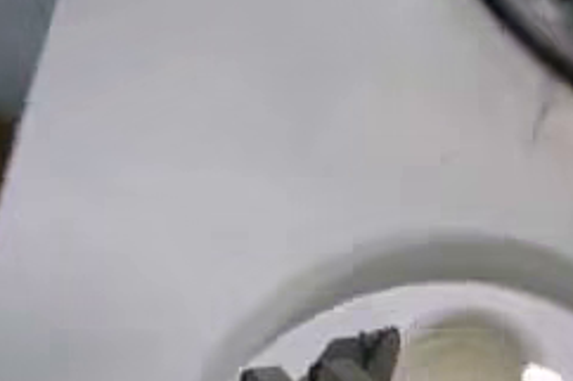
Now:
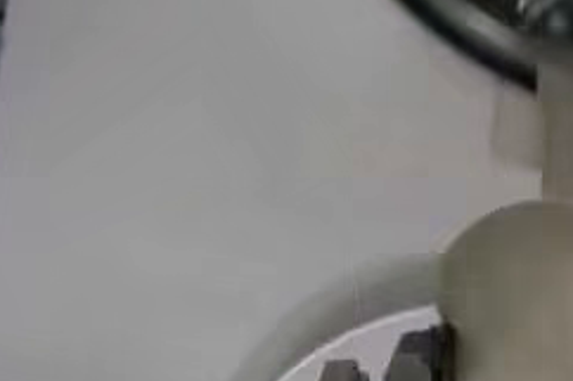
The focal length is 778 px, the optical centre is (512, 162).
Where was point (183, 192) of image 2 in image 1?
[218, 142]
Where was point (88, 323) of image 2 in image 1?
[109, 254]
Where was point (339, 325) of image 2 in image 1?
[349, 289]
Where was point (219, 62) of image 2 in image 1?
[269, 23]
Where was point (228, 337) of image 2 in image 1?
[241, 286]
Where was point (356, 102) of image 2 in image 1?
[395, 80]
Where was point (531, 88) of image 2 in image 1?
out of view
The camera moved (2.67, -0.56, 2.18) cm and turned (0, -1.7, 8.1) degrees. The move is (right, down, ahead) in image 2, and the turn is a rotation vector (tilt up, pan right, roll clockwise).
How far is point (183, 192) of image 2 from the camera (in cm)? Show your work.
In image 1: (218, 142)
Lens distortion: small
Corrected for the turn = (218, 142) rotated by (0, 1.7, -8.1) degrees = (244, 182)
Disparity in x = 244 - 183 = 61 px
Pixels from centre = 244 - 512 = -268 px
Depth = (focal length × move right - pixels from centre × move ahead) / disparity = (778 × 2.67 - (-268) × 2.18) / 61 = (2077.26 - (-584.24)) / 61 = 2661.5 / 61 = 43.6 cm
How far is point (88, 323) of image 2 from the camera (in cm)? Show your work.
In image 1: (109, 254)
Lens distortion: small
Corrected for the turn = (109, 254) rotated by (0, 1.7, -8.1) degrees = (154, 306)
Disparity in x = 154 - 88 = 66 px
Pixels from centre = 154 - 512 = -358 px
Depth = (focal length × move right - pixels from centre × move ahead) / disparity = (778 × 2.67 - (-358) × 2.18) / 66 = (2077.26 - (-780.44)) / 66 = 2857.7 / 66 = 43.3 cm
